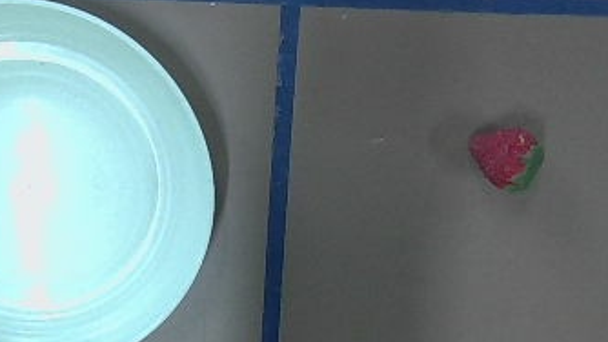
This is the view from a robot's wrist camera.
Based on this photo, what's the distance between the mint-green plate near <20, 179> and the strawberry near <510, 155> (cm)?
25.4 cm
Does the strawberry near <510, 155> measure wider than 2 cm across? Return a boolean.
true
